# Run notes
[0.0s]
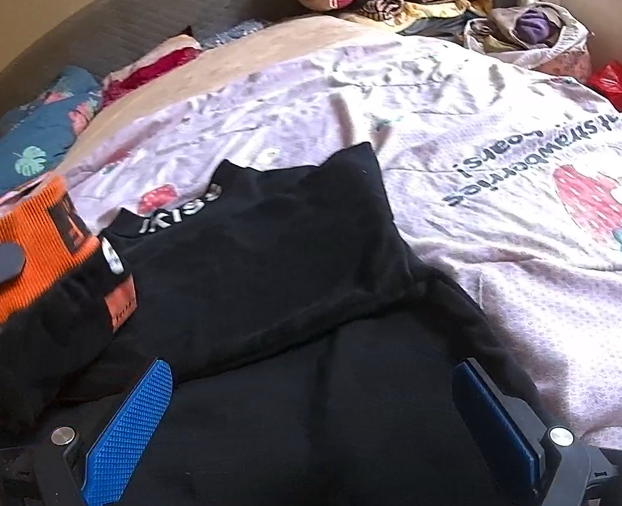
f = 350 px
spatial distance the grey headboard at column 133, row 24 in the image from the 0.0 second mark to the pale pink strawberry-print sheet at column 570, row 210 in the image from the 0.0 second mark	2089mm
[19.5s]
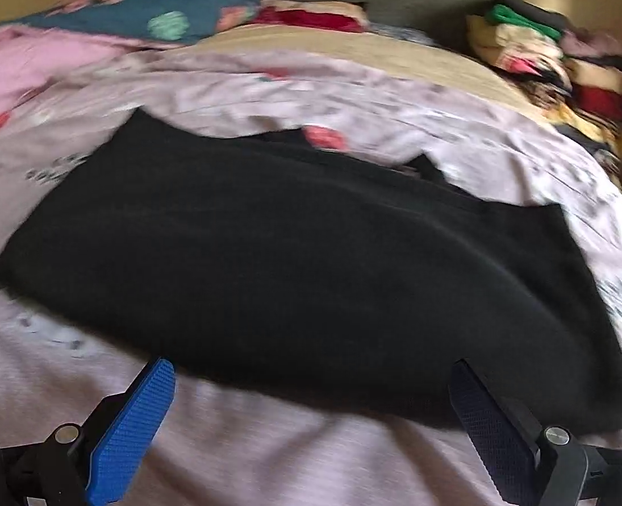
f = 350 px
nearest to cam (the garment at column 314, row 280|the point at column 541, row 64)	the garment at column 314, row 280
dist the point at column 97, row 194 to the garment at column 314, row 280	170mm
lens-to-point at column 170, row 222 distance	201mm
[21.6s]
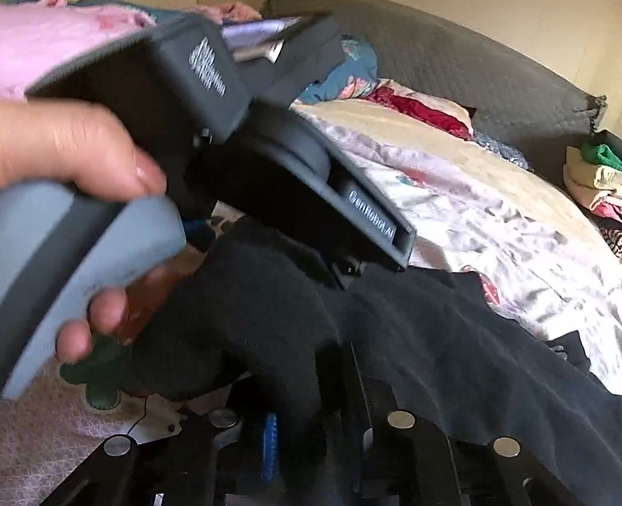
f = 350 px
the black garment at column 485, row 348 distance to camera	195mm
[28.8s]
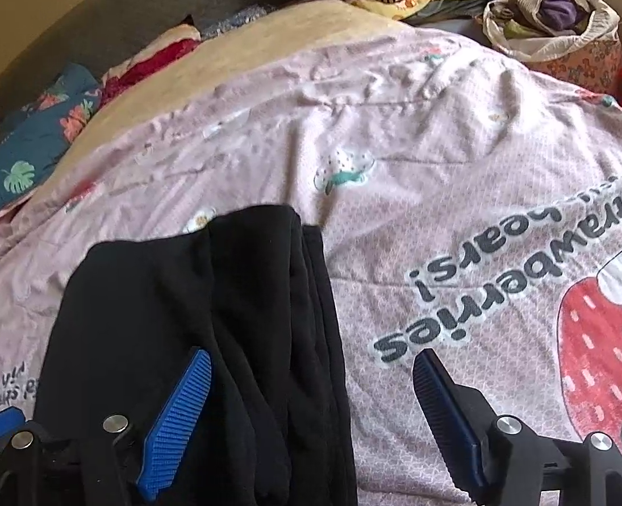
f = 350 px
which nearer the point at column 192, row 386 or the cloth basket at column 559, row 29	the point at column 192, row 386
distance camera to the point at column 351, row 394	163mm
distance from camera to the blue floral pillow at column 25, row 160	785mm
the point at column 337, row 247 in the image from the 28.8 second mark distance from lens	231mm
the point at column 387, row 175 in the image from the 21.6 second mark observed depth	488mm
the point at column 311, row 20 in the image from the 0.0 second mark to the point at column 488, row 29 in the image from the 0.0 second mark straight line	747mm
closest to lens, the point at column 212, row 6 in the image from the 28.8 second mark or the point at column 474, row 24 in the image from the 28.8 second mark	the point at column 474, row 24 in the image from the 28.8 second mark
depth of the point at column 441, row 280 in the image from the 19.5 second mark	189mm
